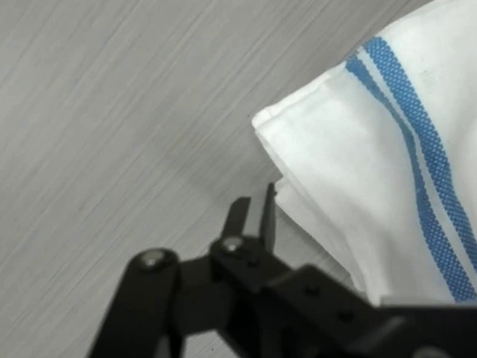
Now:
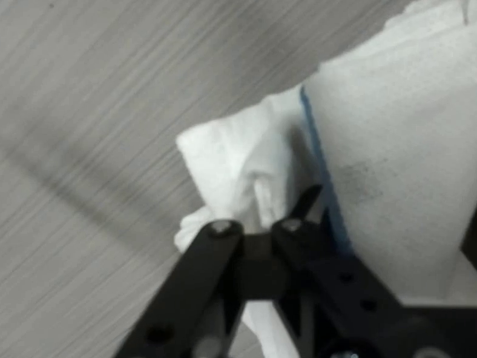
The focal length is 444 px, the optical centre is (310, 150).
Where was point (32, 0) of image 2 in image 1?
[241, 112]
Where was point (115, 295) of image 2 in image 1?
hidden
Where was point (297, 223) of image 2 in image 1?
on the gripper
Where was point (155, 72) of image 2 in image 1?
hidden
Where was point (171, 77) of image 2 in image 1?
hidden
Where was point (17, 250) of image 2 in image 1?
hidden
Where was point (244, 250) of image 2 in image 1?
on the gripper
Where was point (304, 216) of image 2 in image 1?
on the gripper
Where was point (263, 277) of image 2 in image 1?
on the gripper
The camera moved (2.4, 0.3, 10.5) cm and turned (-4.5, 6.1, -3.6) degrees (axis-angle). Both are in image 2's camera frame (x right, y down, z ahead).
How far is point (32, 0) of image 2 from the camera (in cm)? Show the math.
Match in image 1: (241, 112)
Lens distortion: small
Without the rotation = (241, 112) rotated by (4.5, -6.1, 3.6) degrees = (194, 69)
Parallax in x = 194 − 32 = 162 px
Pixels from centre = 194 − 310 = -116 px
Depth = (focal length × move right − pixels from centre × move ahead) ÷ parallax = (444 × 2.4 − (-116) × 10.5) ÷ 162 = (1065.6 − (-1218)) ÷ 162 = 2283.6 ÷ 162 = 14.1 cm
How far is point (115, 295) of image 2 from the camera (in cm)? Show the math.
Match in image 1: hidden, so can't triangulate
Depth by eye ≈ 19.4 cm
